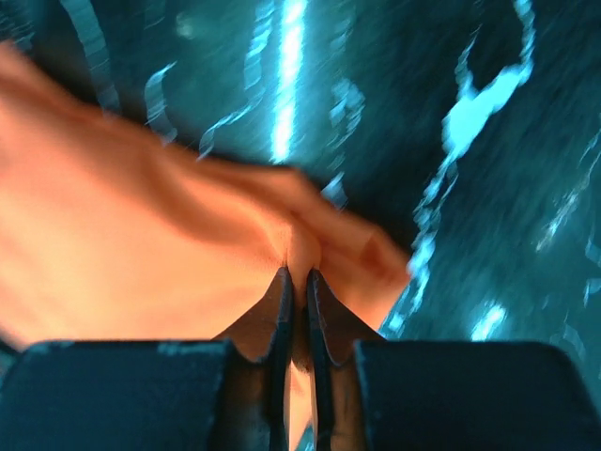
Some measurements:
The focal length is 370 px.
The point at <243, 225> has a depth from the camera of 14.5 cm.
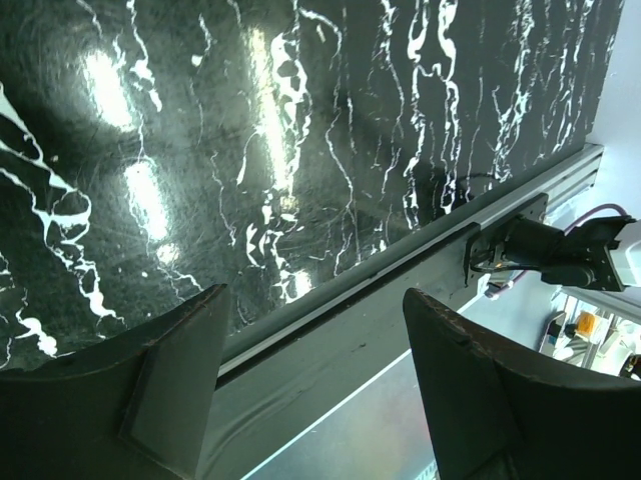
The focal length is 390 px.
The point at <296, 86> has a depth from the camera of 26.7 cm.
